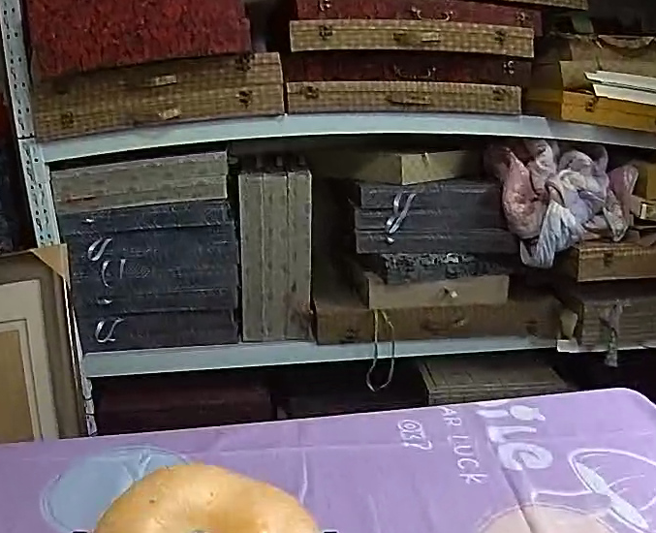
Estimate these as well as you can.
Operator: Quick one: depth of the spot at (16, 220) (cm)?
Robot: Seen from the camera, the spot at (16, 220) lies at a depth of 126.3 centimetres.
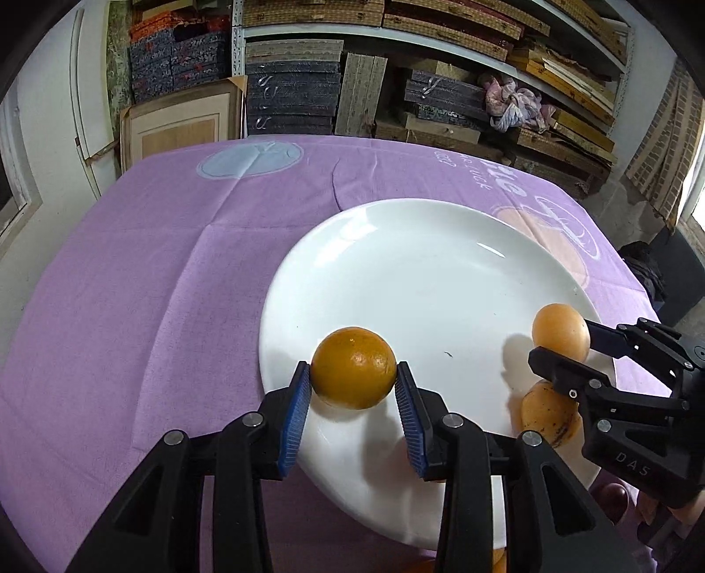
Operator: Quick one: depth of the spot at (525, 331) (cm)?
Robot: Seen from the camera, the spot at (525, 331) lies at a depth of 18.3 centimetres.
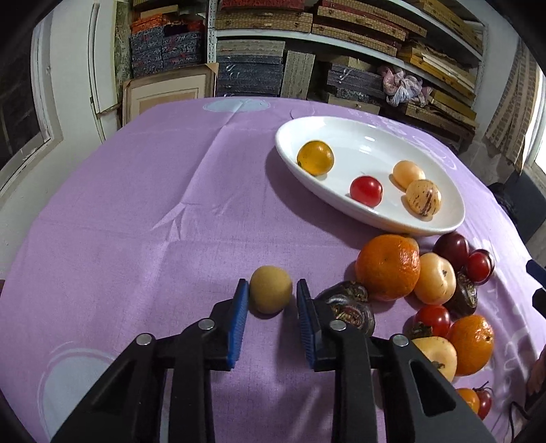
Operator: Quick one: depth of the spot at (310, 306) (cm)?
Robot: Seen from the camera, the spot at (310, 306) lies at a depth of 9.1 centimetres.
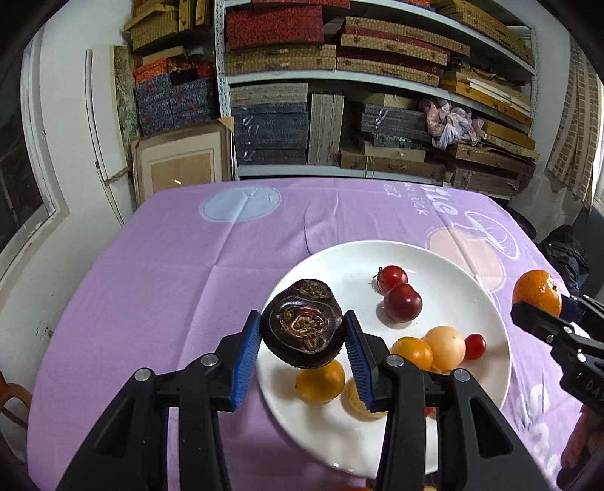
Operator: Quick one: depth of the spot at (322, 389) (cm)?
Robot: Seen from the camera, the spot at (322, 389) lies at a depth of 15.2 centimetres.
